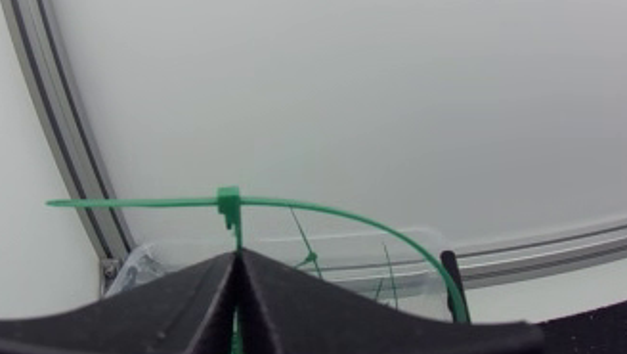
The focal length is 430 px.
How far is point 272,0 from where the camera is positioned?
0.398 m

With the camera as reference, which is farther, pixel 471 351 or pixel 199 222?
pixel 199 222

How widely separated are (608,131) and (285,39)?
41.2cm

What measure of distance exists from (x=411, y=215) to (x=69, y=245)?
0.418 meters

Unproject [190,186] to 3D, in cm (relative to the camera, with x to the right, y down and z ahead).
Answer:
(-14.9, 1.3, 51.3)

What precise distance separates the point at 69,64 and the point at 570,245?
660mm

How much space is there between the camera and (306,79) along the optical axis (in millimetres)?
439

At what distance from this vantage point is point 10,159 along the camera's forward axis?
14.50 inches

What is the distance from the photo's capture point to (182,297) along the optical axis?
0.068 meters

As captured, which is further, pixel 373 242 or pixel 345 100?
pixel 345 100

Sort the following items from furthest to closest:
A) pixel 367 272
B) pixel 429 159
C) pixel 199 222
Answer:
1. pixel 199 222
2. pixel 429 159
3. pixel 367 272

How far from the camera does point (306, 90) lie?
0.446 m

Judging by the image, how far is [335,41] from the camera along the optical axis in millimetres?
417

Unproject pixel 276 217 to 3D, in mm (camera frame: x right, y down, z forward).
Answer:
(-45, 49, 524)

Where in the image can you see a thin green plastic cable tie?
(230, 201)

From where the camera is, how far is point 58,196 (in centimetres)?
44.8

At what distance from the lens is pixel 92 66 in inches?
17.14

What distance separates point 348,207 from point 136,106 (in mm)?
275
